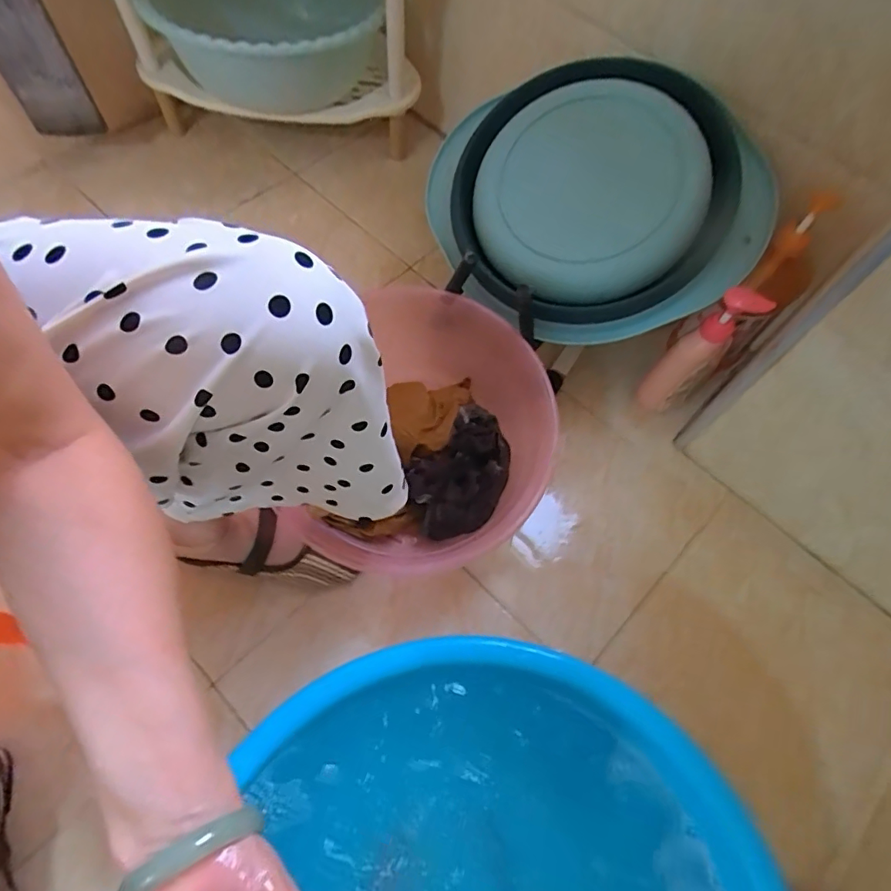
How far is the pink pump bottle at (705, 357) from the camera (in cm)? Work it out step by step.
Edge pixels: (637, 407), (756, 292)
Physical span ≈ 21.7 cm
Span in pixels = √((756 − 637)² + (407 − 292)²) = 165 px
Focal length ≈ 530 px
Depth = focal length × physical span ÷ span in pixels = 530 × 21.7 ÷ 165 = 69.7 cm
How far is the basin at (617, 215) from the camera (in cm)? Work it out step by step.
Edge pixels: (424, 202), (777, 202)
Physical span ≈ 43.8 cm
Span in pixels = 777 − 424 = 353 px
Depth = focal length × physical span ÷ span in pixels = 530 × 43.8 ÷ 353 = 65.8 cm
